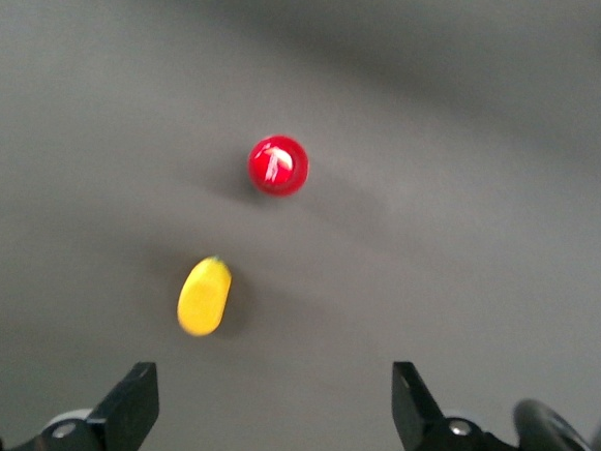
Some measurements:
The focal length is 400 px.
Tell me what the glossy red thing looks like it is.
It looks like a shiny round ball or cap, though I can't tell exactly which.
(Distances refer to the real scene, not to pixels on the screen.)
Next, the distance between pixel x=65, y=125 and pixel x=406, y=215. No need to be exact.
Just about 15 in.
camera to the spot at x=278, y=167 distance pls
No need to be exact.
Maybe 12 in.
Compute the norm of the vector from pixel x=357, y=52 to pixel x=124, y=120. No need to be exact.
Around 10 in, point to point.
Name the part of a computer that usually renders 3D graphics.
The graphics card (GPU)
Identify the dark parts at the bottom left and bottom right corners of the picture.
They are the fingers of the gripper.
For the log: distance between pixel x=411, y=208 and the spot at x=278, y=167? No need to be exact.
I get 8 in.
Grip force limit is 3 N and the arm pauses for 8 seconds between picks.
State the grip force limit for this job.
The grip force limit is 3 N.
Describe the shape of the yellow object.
It is an elongated, rounded oval.
